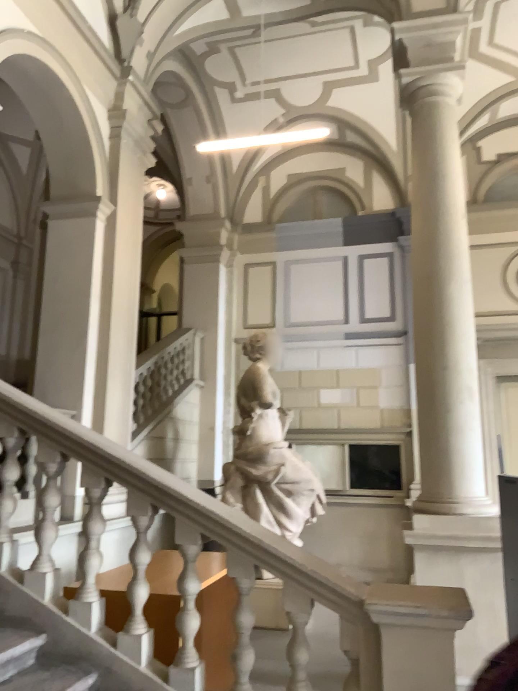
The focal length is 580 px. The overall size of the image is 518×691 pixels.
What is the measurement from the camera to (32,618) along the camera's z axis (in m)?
2.88

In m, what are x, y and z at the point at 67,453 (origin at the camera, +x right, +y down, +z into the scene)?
(-0.99, 0.60, 3.03)

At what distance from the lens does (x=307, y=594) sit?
8.72 ft

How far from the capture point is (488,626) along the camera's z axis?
113 inches

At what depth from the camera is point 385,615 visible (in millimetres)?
2451

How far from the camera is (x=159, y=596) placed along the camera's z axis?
292cm

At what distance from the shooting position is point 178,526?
117 inches

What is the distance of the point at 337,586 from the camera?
256cm

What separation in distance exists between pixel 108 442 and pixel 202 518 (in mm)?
632

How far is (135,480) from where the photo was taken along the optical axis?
114 inches

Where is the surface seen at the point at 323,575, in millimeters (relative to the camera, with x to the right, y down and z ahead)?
(297, 1069, 2623)

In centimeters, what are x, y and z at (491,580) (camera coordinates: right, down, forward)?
(119, 124, 297)

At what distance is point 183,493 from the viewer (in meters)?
2.82

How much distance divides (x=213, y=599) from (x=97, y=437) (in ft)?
3.22
